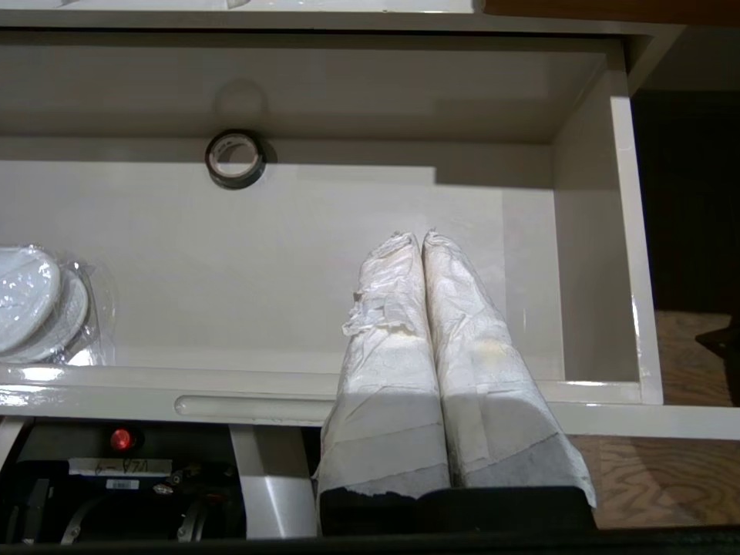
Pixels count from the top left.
Q1. depth from camera for the spot at pixel <632, 466>
Reply in plain English.
A1. 833 mm or so.

Q2. How far away does the spot at pixel <30, 175> sit from the point where this was shot? Reply in plain English.
A2. About 556 mm from the camera.

Q3. Find the distance between the spot at pixel <69, 324> and the camera. Reply in plain English.
A3. 492 mm, roughly.

Q4. Find out if the spot at pixel <190, 188> is farther than 200 mm from the camera
Yes or no?
A4. Yes

